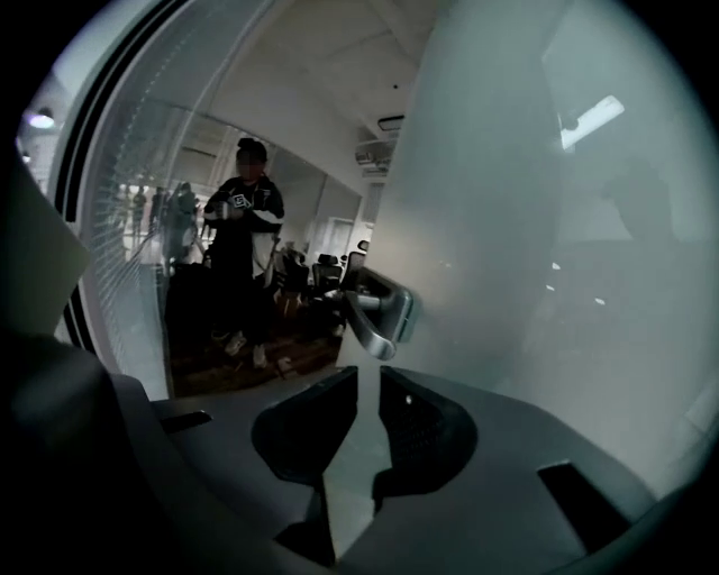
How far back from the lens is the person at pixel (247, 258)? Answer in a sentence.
Relative to the camera, the person at pixel (247, 258) sits at a depth of 84.8 cm.
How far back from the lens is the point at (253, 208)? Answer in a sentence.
Relative to the camera, the point at (253, 208) sits at a depth of 74.7 cm.
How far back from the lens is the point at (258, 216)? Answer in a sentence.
Relative to the camera, the point at (258, 216) sits at a depth of 76.6 cm.
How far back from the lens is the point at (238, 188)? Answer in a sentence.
Relative to the camera, the point at (238, 188) sits at a depth of 69.2 cm.
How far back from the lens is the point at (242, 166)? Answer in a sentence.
Relative to the camera, the point at (242, 166) sits at a depth of 63.2 cm.
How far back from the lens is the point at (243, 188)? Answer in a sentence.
Relative to the camera, the point at (243, 188) sits at a depth of 70.2 cm.
